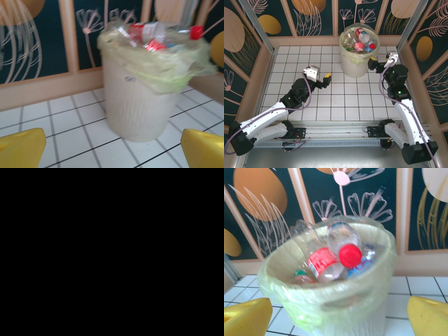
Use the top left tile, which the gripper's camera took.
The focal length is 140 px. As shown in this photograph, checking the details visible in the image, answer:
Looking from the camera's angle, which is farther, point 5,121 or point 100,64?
point 100,64

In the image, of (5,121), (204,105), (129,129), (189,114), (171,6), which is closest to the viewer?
(129,129)

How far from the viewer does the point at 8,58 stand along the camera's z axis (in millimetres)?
470

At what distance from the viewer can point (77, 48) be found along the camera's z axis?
562mm

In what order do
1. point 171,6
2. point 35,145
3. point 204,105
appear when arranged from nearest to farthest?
point 35,145 < point 204,105 < point 171,6

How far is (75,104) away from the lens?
0.585m

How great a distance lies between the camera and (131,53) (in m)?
0.271

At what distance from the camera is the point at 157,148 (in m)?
0.421

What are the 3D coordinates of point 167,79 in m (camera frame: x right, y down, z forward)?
(0.121, -0.012, 0.295)

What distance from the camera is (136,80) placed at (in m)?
0.306

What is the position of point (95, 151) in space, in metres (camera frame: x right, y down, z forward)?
(-0.046, 0.197, 0.407)

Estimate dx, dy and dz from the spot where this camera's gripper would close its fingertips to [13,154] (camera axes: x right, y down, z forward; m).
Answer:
(-0.048, -0.001, -0.028)

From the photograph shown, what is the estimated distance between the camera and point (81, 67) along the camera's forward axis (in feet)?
2.000

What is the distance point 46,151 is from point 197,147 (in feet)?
1.417

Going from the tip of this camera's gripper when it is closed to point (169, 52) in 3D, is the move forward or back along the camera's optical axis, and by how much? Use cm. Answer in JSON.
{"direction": "forward", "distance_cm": 16.9}

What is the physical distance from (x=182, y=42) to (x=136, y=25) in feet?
0.465

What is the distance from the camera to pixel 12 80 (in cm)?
50.8

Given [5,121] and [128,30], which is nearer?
[128,30]

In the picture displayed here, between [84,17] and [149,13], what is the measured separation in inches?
12.19

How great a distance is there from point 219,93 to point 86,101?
639 mm

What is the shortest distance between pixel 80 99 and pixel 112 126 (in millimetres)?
224

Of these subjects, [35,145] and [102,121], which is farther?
[102,121]

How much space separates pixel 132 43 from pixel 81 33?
248mm

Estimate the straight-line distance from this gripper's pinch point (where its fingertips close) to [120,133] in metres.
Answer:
0.366

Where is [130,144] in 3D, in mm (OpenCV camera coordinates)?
(59, 187, 428)

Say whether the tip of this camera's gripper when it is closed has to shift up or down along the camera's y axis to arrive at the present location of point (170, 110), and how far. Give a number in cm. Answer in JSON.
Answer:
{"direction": "down", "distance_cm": 4.0}

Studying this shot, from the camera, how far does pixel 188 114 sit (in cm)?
55.3
